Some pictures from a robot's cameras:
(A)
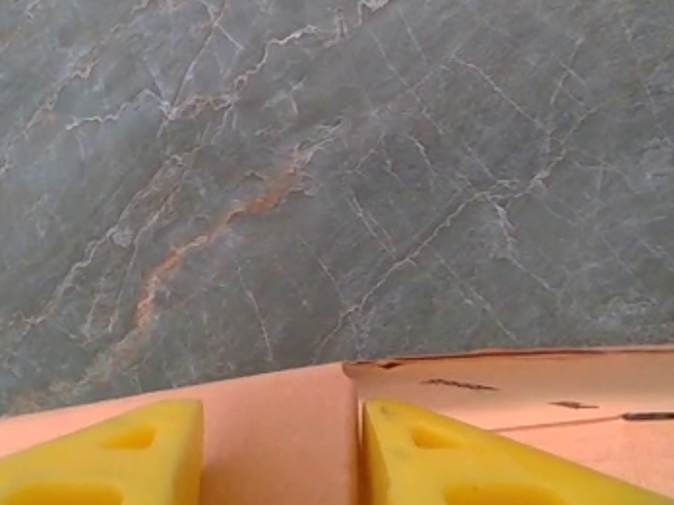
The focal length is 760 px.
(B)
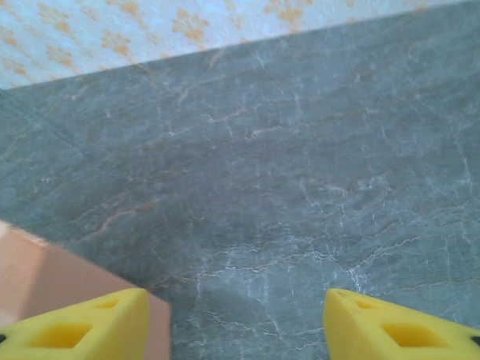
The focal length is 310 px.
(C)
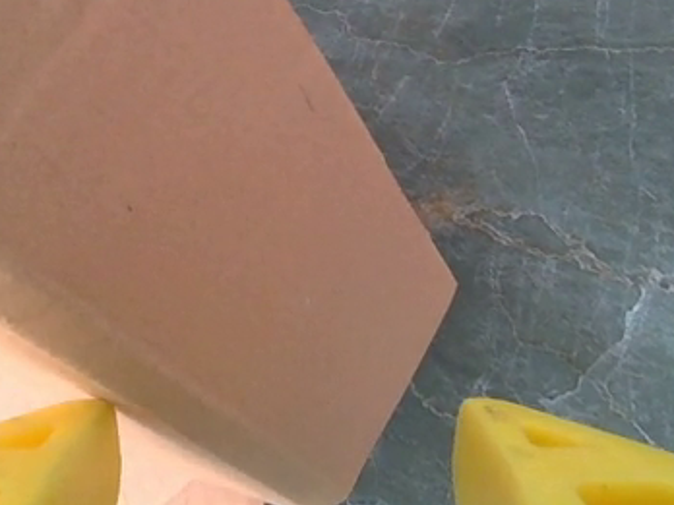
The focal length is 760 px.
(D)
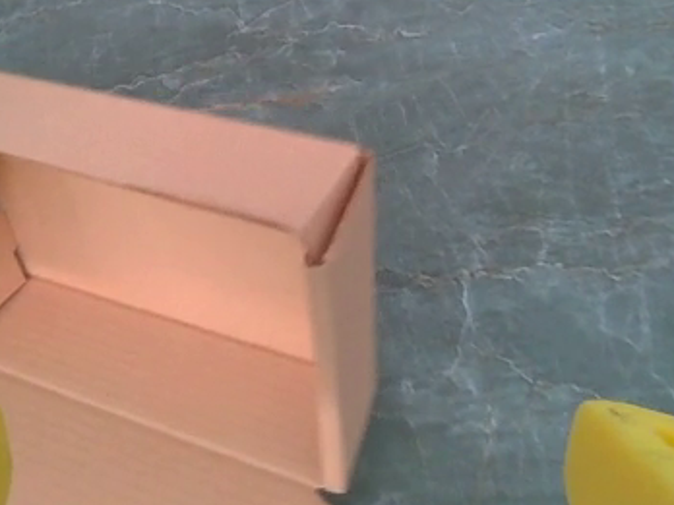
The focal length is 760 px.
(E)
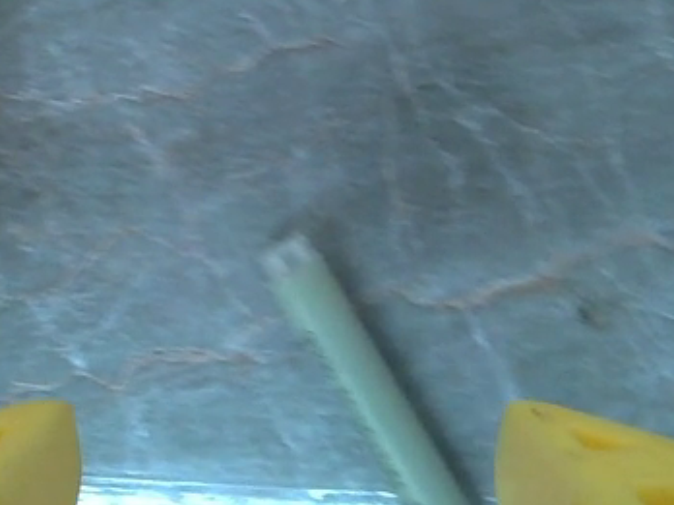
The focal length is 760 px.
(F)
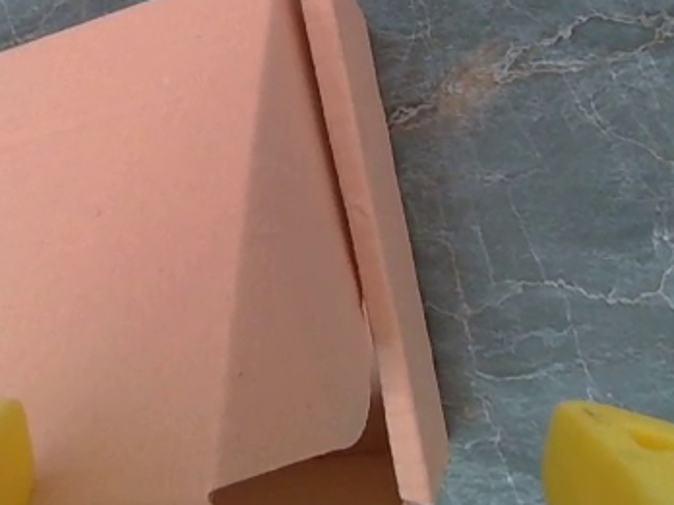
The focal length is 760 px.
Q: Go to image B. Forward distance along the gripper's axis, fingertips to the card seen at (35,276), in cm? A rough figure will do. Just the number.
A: 7
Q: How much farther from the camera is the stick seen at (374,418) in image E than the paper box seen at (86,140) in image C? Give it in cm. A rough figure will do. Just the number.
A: 7
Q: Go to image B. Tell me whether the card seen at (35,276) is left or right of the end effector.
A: left
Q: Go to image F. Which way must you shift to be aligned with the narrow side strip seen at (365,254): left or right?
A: right
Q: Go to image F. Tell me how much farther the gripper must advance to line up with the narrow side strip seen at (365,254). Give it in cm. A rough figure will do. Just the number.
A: 5
